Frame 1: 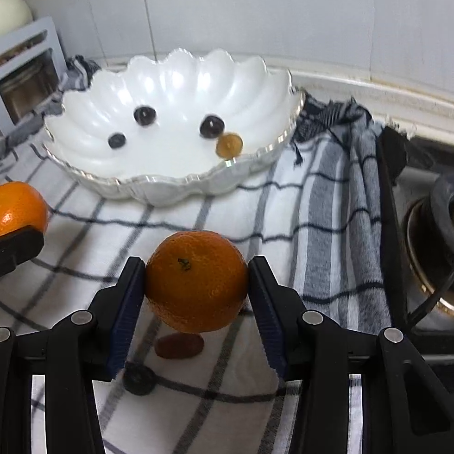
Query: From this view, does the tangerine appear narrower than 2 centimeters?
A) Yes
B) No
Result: B) No
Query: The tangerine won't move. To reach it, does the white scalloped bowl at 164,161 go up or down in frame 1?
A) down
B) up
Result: A) down
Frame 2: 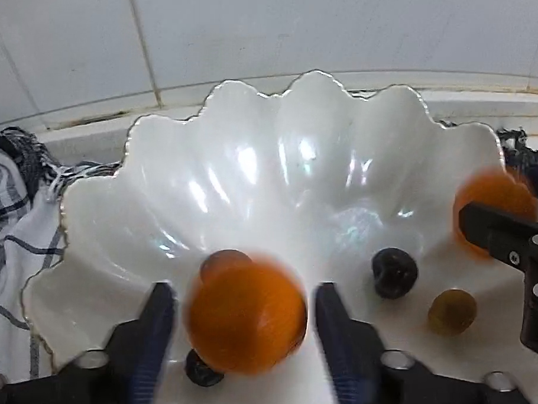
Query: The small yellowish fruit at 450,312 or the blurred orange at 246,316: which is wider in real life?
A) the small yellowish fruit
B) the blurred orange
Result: B) the blurred orange
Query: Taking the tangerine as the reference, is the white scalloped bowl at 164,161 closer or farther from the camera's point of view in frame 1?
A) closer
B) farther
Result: B) farther
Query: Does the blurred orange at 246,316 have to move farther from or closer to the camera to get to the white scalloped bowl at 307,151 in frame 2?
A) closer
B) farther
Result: B) farther
